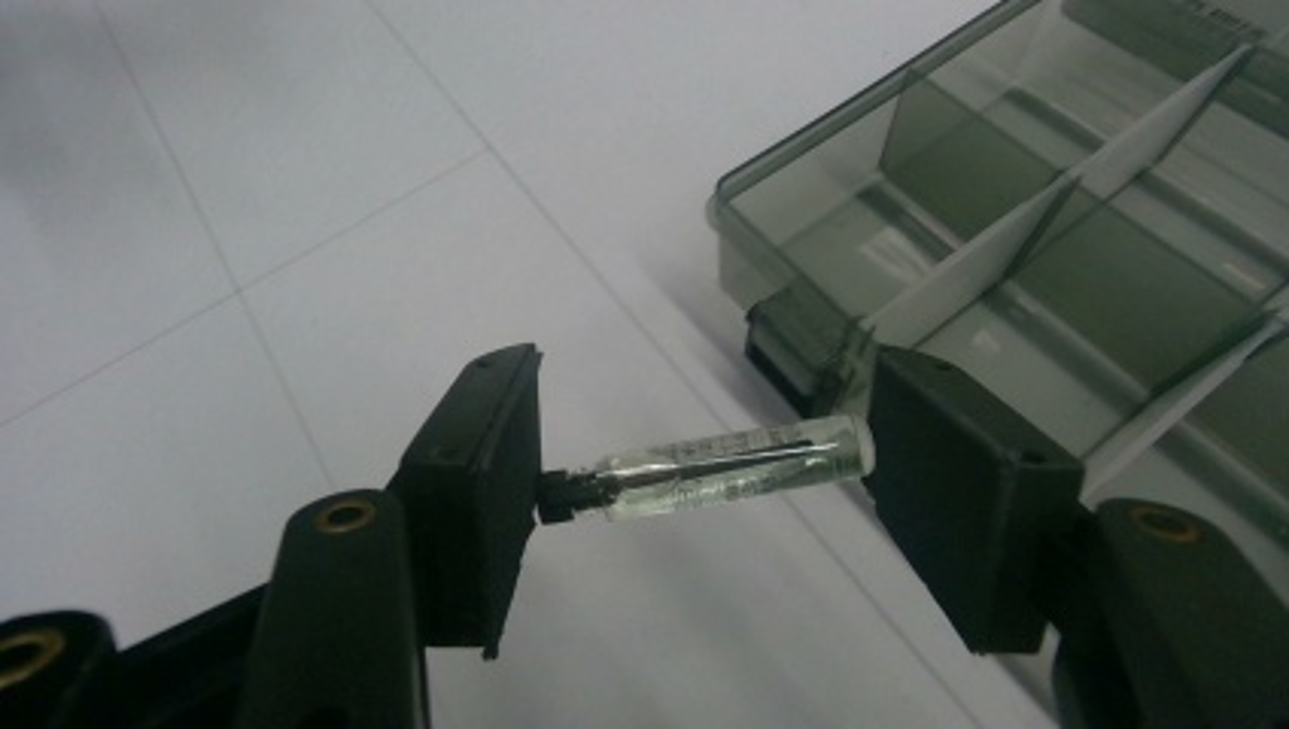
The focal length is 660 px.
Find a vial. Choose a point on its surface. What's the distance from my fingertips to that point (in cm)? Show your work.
Where the fingertips would meet: at (695, 402), depth ≈ 11.2 cm
Vial: at (703, 472), depth ≈ 8.3 cm
Forward = object depth - fingertip depth = 8.3 - 11.2 = -2.9 cm
Right of the fingertips ≈ -0.1 cm
Down from the fingertips ≈ 0.7 cm
Total distance = √(forward² + right² + down²) = √((-2.9)² + (-0.1)² + 0.7²) = 3.0 cm
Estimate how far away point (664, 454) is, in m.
0.084
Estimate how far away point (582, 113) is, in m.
0.227
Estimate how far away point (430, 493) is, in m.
0.067
